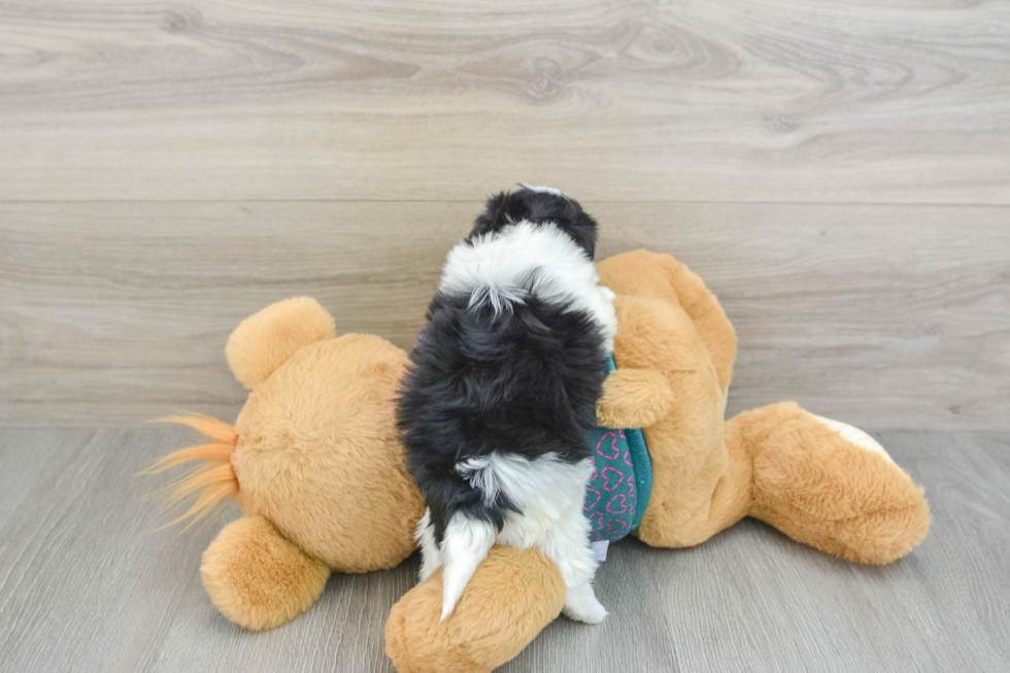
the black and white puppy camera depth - 42.6 centimeters.
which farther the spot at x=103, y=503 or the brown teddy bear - The spot at x=103, y=503.
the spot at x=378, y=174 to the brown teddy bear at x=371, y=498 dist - 25.1 centimeters.
